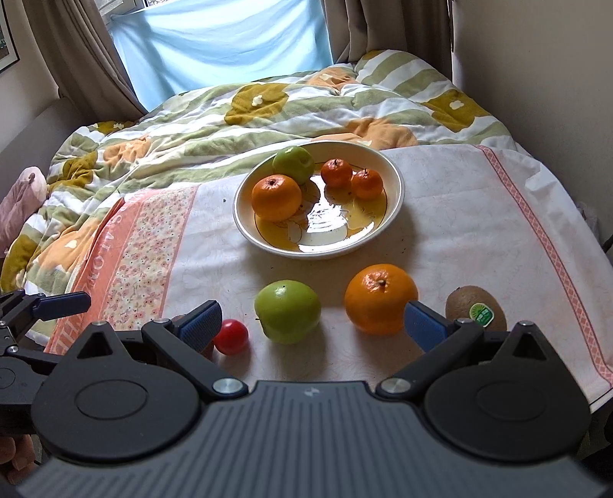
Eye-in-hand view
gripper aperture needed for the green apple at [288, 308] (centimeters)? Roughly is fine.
5 cm.

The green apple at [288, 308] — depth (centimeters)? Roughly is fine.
22 cm.

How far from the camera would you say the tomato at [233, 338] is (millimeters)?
237 mm.

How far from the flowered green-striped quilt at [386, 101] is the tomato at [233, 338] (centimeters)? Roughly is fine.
83 cm.

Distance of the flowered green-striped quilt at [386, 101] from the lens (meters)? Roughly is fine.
0.81 m.

